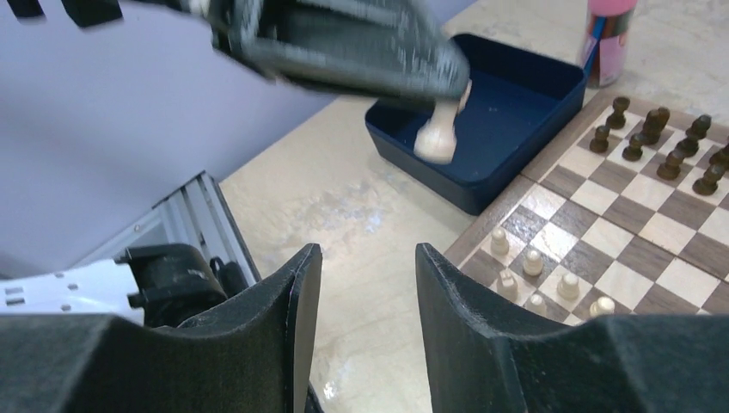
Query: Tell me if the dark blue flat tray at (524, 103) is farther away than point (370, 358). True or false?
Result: True.
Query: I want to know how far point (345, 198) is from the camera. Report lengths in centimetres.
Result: 46.4 centimetres.
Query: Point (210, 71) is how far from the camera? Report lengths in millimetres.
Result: 491 millimetres.
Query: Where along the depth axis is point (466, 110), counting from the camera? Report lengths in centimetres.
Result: 47.5 centimetres.
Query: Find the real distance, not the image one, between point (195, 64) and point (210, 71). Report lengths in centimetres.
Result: 2.0 centimetres.
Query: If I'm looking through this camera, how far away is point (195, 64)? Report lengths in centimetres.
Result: 47.6 centimetres.
